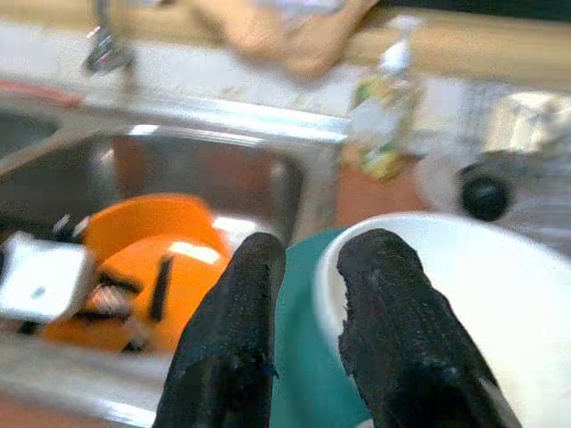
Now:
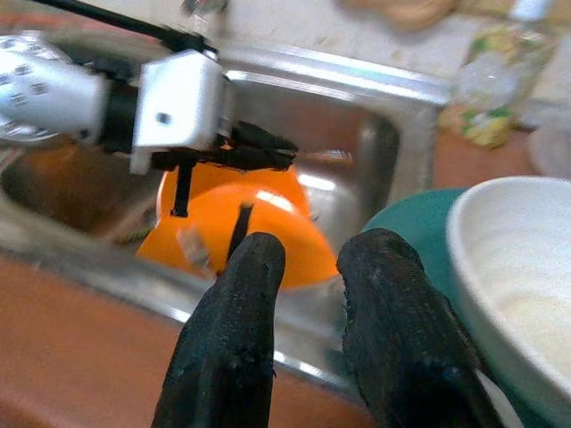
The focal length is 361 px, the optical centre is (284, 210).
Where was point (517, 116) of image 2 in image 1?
[404, 148]
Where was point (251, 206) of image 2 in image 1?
[169, 260]
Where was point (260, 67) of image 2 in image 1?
[168, 120]
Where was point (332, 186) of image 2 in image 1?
[252, 229]
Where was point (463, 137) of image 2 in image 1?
[361, 172]
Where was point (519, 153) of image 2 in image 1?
[410, 183]
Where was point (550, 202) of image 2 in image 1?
[420, 232]
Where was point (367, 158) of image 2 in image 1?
[280, 199]
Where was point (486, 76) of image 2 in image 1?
[372, 118]
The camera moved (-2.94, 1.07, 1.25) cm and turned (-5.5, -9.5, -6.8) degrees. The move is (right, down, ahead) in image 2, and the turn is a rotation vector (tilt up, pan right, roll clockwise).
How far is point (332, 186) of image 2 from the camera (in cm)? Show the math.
In image 1: (252, 229)
Lens distortion: small
Corrected for the turn = (252, 229) rotated by (5.5, 9.5, 6.8) degrees = (312, 194)
Shift in x = 312 − 332 = -20 px
Pixels from centre = 312 − 284 = 28 px
Depth = (focal length × move right − pixels from centre × move ahead) / shift = (361 × (-2.94) − 28 × 1.25) / (-20) = (-1061.34 − 35) / (-20) = -1096.34 / (-20) = 54.8 cm
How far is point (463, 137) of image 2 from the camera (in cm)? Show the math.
In image 1: (361, 172)
Lens distortion: small
Corrected for the turn = (361, 172) rotated by (5.5, 9.5, 6.8) degrees = (434, 147)
Shift in x = 434 − 463 = -29 px
Pixels from centre = 434 − 284 = 150 px
Depth = (focal length × move right − pixels from centre × move ahead) / shift = (361 × (-2.94) − 150 × 1.25) / (-29) = (-1061.34 − 187.5) / (-29) = -1248.84 / (-29) = 43.1 cm
